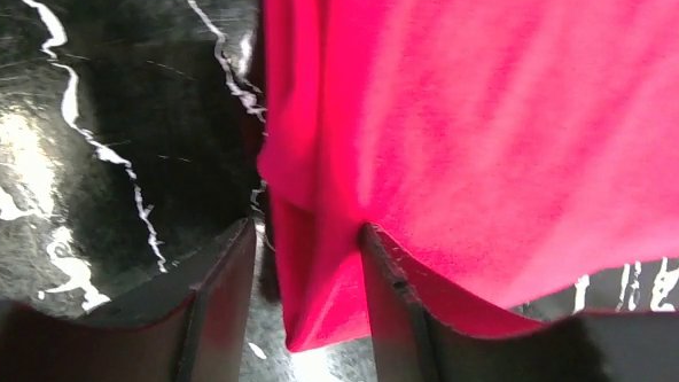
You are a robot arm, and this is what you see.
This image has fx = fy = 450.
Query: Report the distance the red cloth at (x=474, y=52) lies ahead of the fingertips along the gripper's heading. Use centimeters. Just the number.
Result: 4.4
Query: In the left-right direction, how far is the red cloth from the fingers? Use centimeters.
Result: right: 5.4
